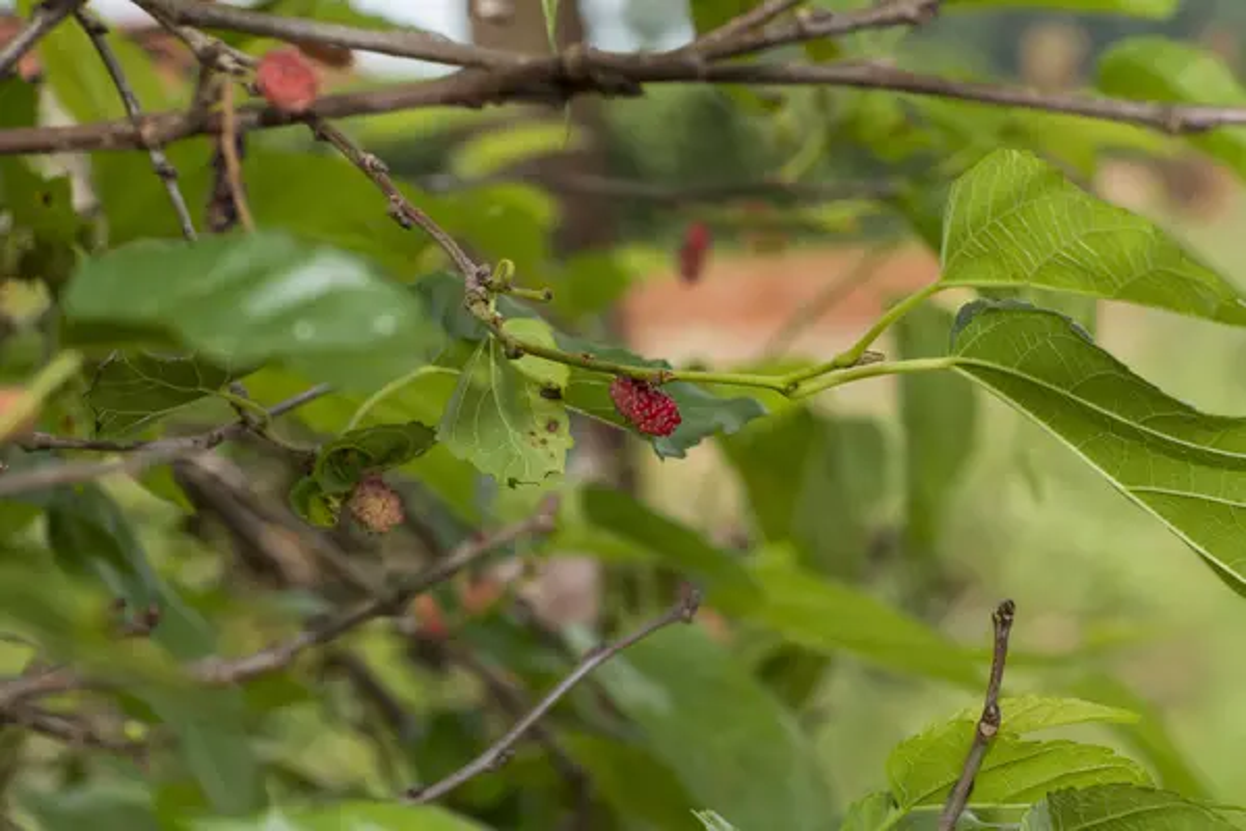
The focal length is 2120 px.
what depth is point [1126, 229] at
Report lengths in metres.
0.546 m
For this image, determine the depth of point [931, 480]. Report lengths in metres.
1.040 m
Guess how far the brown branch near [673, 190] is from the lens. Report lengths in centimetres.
103.4 cm
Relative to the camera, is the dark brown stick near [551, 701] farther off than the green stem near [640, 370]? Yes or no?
yes
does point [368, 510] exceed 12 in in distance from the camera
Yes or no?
yes
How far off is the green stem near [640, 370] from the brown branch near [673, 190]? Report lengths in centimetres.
49.6 cm
